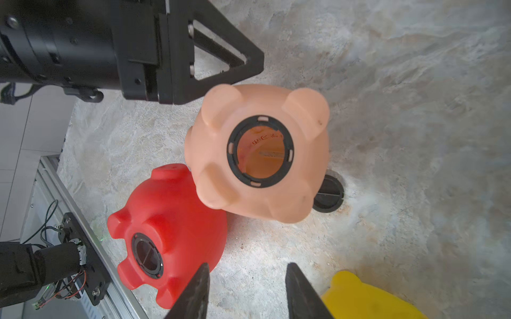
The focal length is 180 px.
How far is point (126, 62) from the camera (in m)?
0.106
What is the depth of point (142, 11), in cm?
10.0
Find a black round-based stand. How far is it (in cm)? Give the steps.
Pixel: (329, 198)
Edges: (322, 212), (338, 180)
Apparent span = √((338 − 322)² + (212 − 180)²) = 36 px
Physical span ≈ 3.5 cm
Depth = focal length × physical span / apparent span = 180 × 3.5 / 36 = 17.5 cm
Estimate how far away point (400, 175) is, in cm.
16.2
